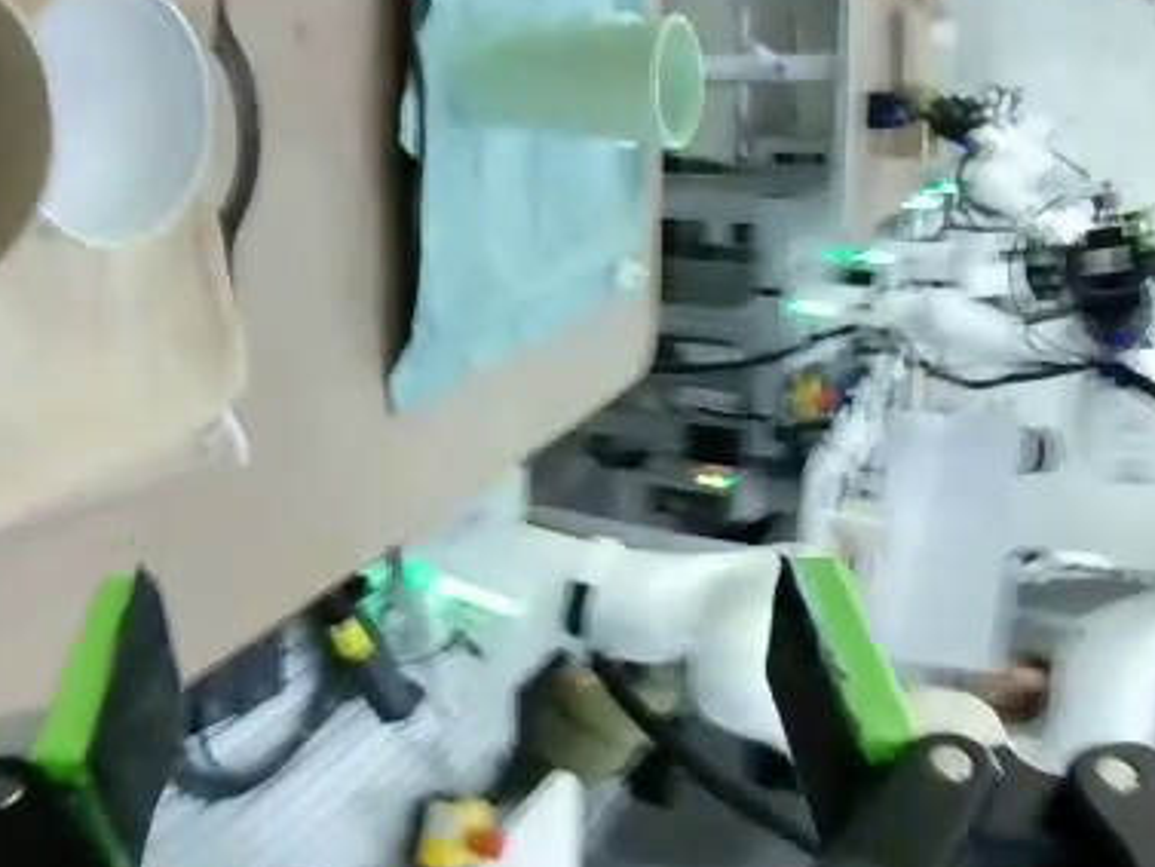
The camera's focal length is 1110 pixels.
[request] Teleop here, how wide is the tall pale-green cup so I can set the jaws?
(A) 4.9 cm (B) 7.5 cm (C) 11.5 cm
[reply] B
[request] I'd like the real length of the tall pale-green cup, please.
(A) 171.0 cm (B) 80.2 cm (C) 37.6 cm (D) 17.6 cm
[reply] D
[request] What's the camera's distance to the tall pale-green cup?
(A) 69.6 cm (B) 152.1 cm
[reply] A
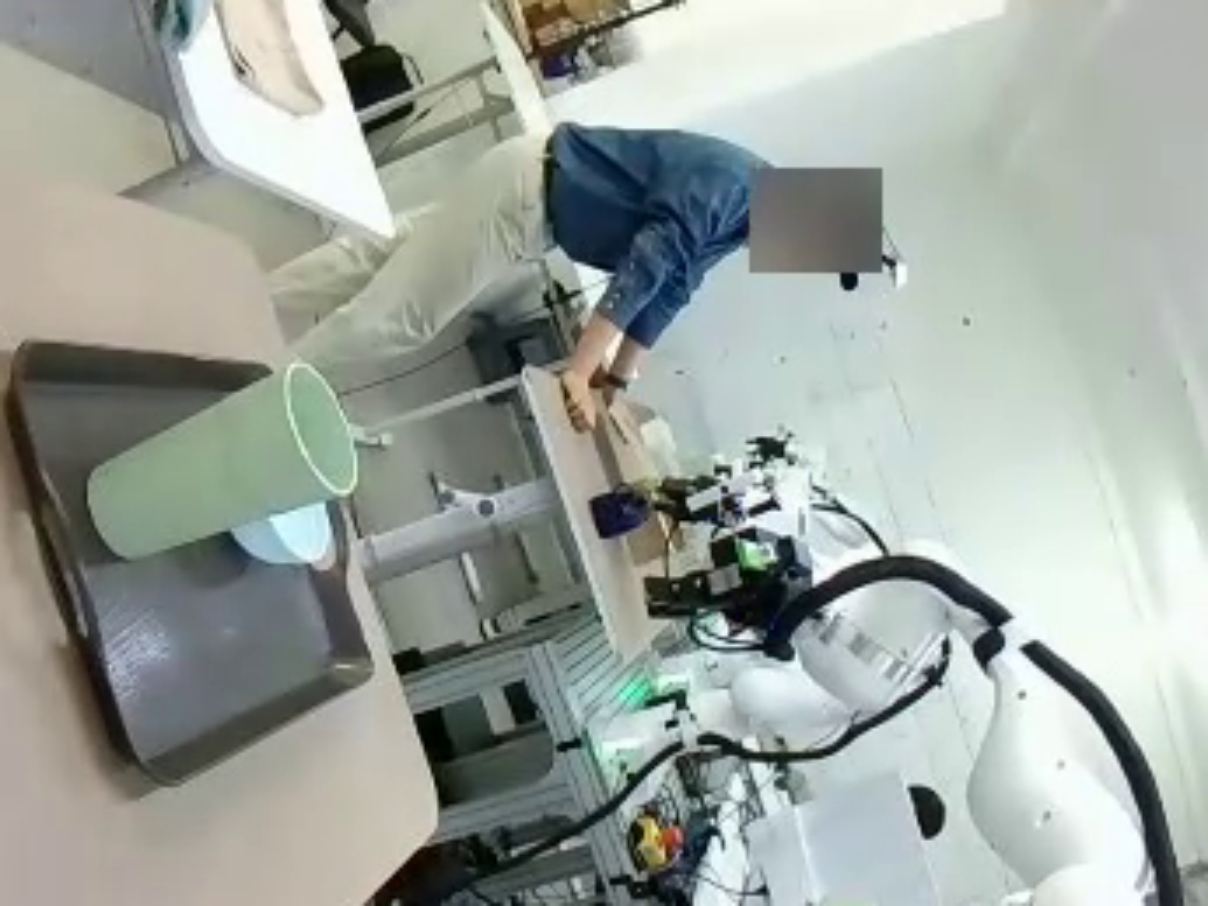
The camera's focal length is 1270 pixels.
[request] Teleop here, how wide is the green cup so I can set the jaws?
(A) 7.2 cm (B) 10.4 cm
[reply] A
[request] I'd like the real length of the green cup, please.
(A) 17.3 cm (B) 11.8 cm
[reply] A
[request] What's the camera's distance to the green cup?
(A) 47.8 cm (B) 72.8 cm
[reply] B
